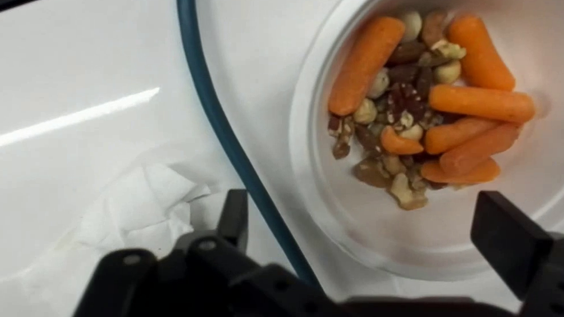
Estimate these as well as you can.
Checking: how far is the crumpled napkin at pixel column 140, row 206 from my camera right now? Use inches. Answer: 8.2in
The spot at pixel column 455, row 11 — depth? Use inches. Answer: 7.9in
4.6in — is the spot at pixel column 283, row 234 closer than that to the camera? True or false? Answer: false
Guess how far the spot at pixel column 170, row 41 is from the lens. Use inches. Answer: 8.0in
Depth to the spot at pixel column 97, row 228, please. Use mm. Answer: 208mm
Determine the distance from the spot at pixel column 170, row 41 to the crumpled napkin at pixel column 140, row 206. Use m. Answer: 0.083m
